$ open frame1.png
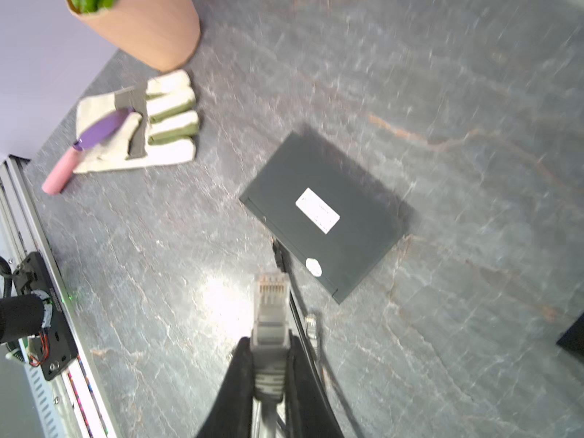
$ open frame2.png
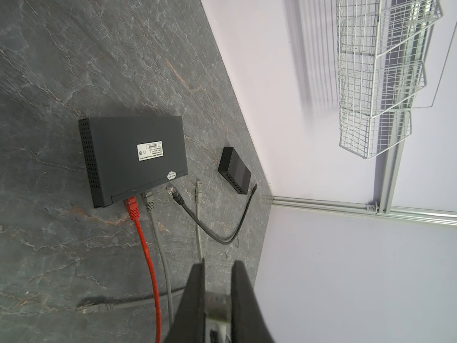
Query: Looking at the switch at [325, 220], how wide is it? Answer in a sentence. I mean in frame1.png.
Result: It's about 15.7 cm across.
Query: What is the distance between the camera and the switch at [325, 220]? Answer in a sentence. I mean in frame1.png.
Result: I'd estimate 26.4 cm.
